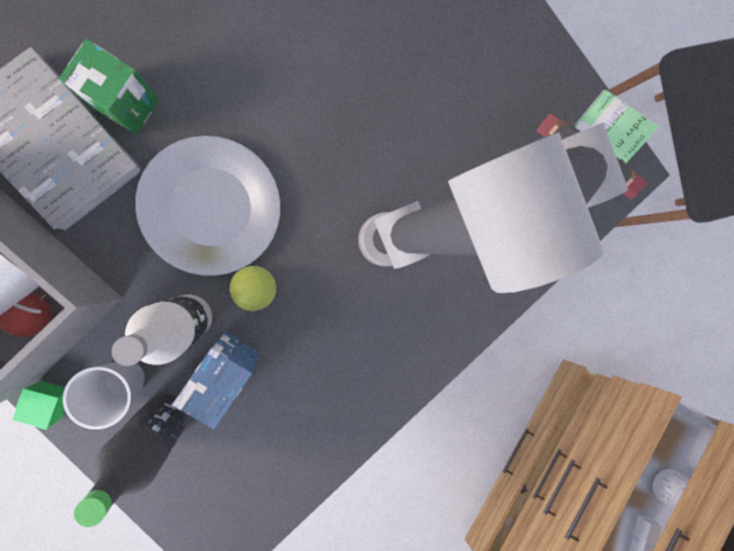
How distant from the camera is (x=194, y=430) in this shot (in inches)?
30.66

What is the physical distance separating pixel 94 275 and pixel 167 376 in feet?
0.66

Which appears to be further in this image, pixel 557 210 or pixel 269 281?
pixel 269 281

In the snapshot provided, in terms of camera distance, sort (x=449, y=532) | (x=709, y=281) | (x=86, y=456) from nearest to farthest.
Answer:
(x=86, y=456) → (x=449, y=532) → (x=709, y=281)

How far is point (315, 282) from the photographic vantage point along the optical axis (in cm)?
80.7

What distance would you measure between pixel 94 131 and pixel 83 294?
0.26 meters

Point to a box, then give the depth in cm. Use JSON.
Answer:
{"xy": [217, 380], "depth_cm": 63.0}

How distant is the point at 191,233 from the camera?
2.513 feet

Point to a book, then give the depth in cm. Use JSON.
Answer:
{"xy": [56, 144], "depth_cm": 70.1}

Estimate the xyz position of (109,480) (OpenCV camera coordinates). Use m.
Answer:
(-0.284, 0.226, 0.514)

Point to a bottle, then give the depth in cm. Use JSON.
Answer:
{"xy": [132, 457], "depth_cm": 56.0}

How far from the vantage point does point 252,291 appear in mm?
724

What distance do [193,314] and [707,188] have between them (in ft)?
4.10

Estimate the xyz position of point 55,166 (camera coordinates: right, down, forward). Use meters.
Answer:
(-0.470, -0.164, 0.701)

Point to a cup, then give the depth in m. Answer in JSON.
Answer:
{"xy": [102, 394], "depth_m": 0.727}

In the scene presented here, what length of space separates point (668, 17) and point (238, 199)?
5.749 feet

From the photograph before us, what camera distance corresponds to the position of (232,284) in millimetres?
734

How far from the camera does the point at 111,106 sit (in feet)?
2.08

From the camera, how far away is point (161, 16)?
0.75 metres

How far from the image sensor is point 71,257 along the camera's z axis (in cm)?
71.8

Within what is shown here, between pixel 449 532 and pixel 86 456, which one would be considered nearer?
pixel 86 456
